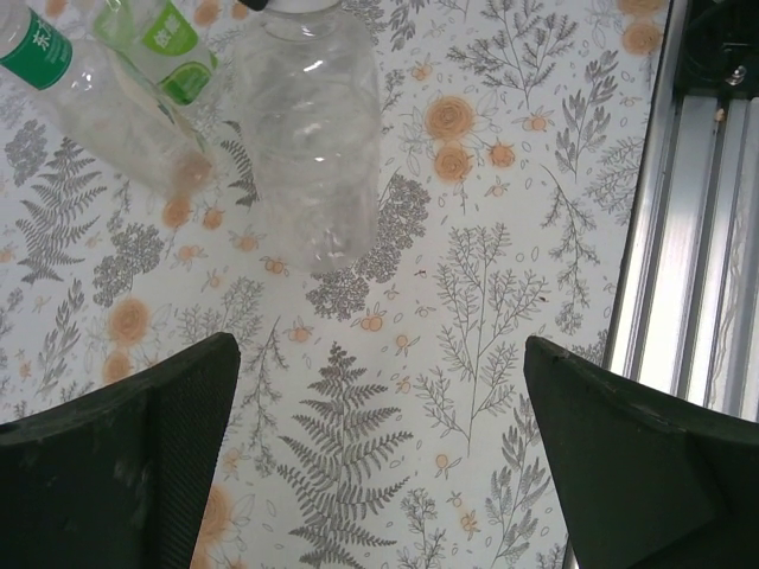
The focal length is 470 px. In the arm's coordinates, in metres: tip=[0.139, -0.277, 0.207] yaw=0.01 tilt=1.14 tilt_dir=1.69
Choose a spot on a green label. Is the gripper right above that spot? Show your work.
Green label: pixel (40, 59)
Spot straight below the gripper: (443, 380)
Error right in the picture ≈ -0.210 m
Error up in the picture ≈ 0.175 m
Picture right, in the arm's axes = (cos(yaw), sin(yaw)) = (cos(0.01), sin(0.01)) = (1.000, 0.010)
Picture up, in the arm's axes = (-sin(yaw), cos(yaw)) = (-0.010, 1.000)
Move = error right × picture right + error up × picture up = -0.210 × (1.000, 0.010) + 0.175 × (-0.010, 1.000) = (-0.212, 0.173) m
Goal = tip + move = (0.139, -0.277) + (-0.212, 0.173) = (-0.073, -0.104) m
Length of the move = √((-0.212)² + 0.173²) = 0.274 m
Lined up (within 0.02 m)? 0.274 ≥ 0.02, so no
